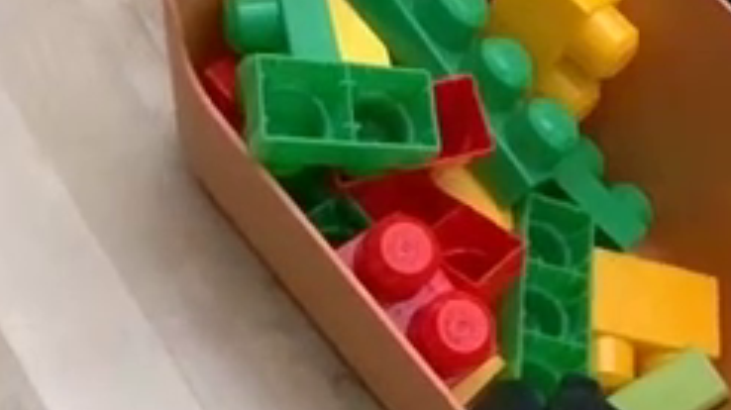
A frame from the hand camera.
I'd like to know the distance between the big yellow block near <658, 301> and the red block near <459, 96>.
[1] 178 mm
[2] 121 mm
2
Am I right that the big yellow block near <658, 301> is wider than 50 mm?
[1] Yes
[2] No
2
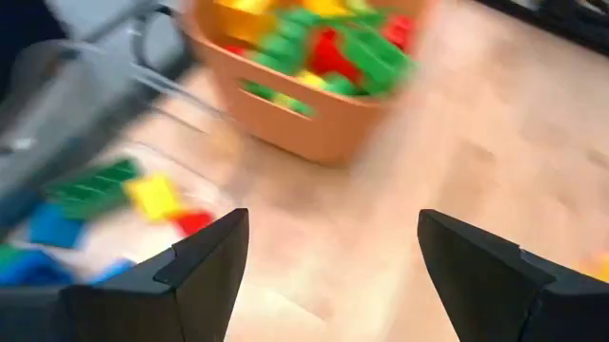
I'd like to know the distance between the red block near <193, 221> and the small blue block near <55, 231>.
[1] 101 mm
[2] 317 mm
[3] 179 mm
1
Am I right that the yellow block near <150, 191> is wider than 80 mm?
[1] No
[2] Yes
1
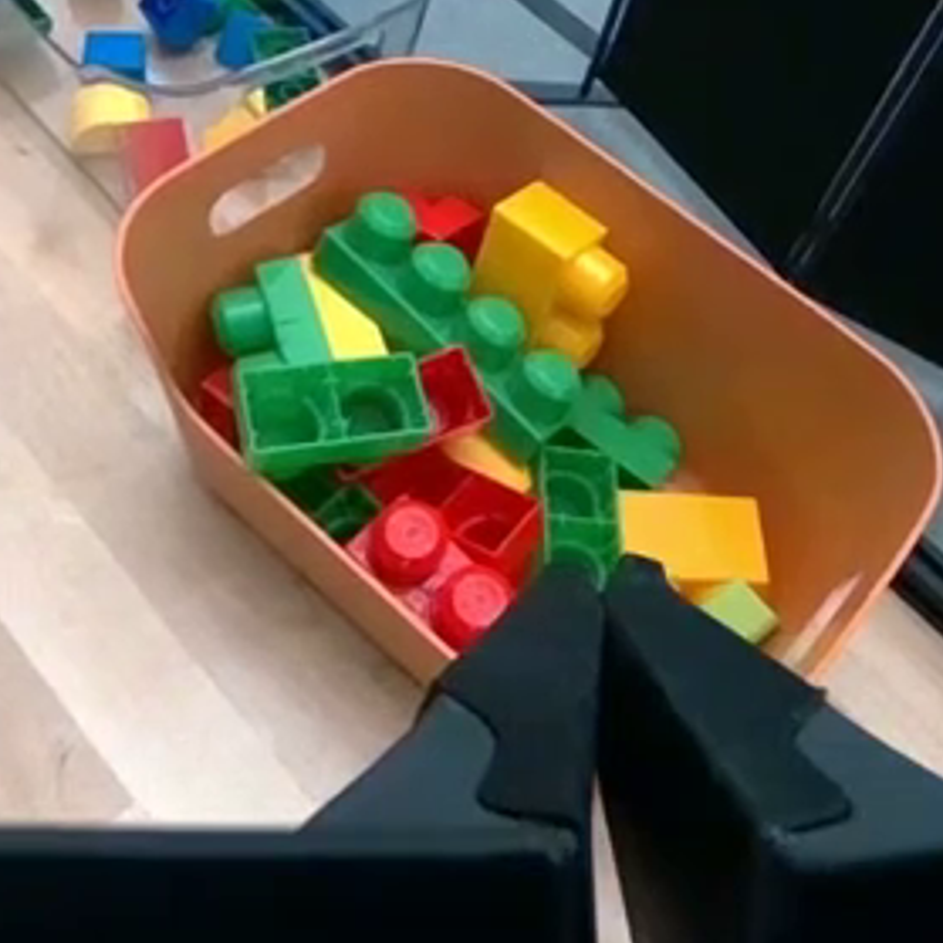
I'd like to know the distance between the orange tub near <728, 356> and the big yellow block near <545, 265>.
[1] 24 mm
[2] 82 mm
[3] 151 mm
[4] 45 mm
2
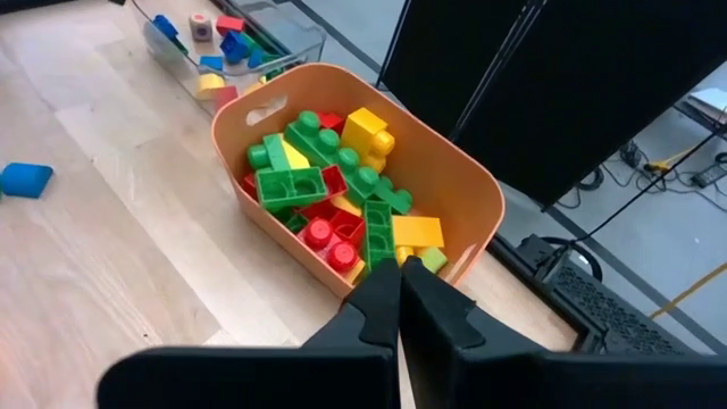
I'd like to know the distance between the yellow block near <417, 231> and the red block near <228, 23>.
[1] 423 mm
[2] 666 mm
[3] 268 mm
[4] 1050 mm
1
